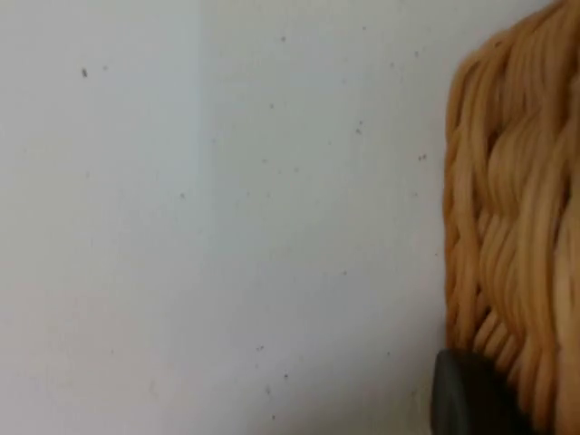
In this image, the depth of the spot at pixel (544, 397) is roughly 0.099 meters.
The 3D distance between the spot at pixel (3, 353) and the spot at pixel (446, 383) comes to 0.085 meters.
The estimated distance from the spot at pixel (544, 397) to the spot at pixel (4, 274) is 0.100 meters.
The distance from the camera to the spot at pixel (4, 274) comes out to 0.103 meters.
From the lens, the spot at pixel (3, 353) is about 0.106 meters away.
